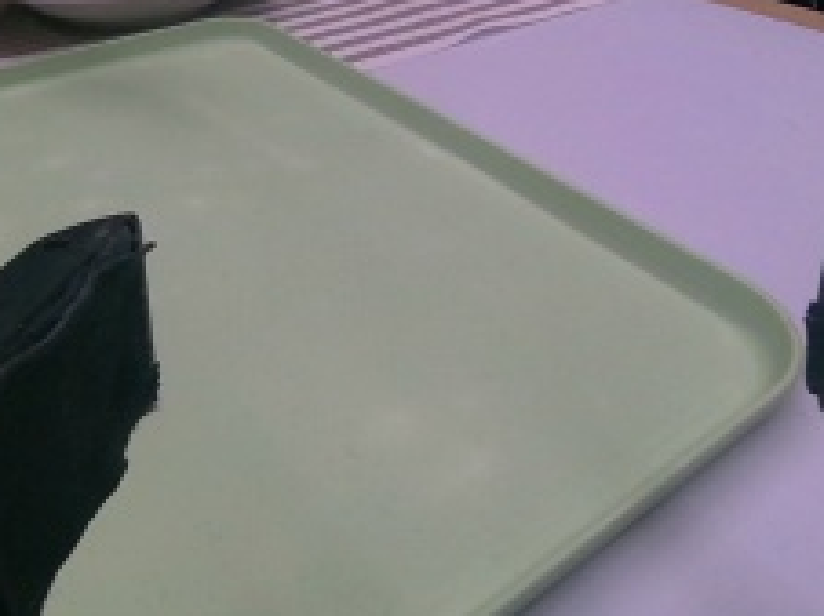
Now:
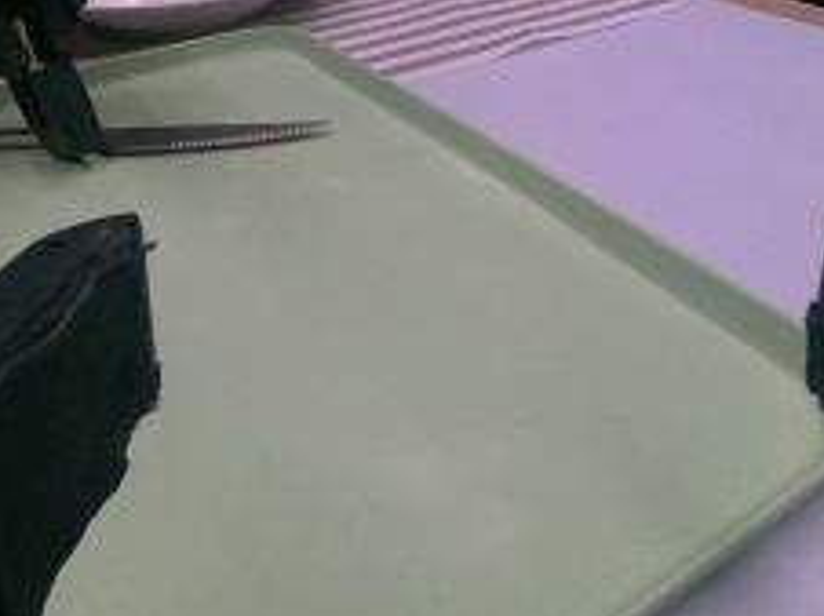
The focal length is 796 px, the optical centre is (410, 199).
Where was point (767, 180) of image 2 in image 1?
[709, 155]
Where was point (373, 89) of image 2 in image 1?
[337, 77]
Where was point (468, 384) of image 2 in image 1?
[437, 346]
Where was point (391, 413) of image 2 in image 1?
[366, 375]
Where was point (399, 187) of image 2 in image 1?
[363, 169]
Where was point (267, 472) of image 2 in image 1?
[252, 431]
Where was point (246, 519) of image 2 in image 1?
[233, 474]
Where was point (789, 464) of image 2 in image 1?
[731, 406]
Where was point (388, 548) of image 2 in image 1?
[369, 494]
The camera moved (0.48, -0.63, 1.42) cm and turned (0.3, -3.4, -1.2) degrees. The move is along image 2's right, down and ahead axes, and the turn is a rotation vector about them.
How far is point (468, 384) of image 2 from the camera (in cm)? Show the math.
In image 1: (437, 346)
Lens distortion: small
With the camera's turn undone = (437, 346) rotated by (-0.3, 3.4, 1.2) degrees = (481, 352)
Shift in y = 352 - 384 = -32 px
Pixels from centre = 352 - 199 = 153 px
Depth = (focal length * move down - pixels from centre * move ahead) / shift = (796 * (-0.63) - 153 * 1.42) / (-32) = (-501.48 - 217.26) / (-32) = -718.74 / (-32) = 22.5 cm
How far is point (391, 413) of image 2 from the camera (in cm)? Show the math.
In image 1: (366, 375)
Lens distortion: small
With the camera's turn undone = (366, 375) rotated by (-0.3, 3.4, 1.2) degrees = (410, 379)
Shift in y = 379 - 413 = -34 px
Pixels from centre = 379 - 199 = 180 px
Depth = (focal length * move down - pixels from centre * move ahead) / shift = (796 * (-0.63) - 180 * 1.42) / (-34) = (-501.48 - 255.6) / (-34) = -757.08 / (-34) = 22.3 cm
